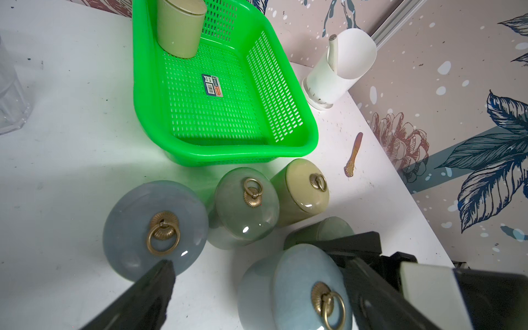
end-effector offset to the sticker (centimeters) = 9.9 left, 4.8 up, 34.3 forward
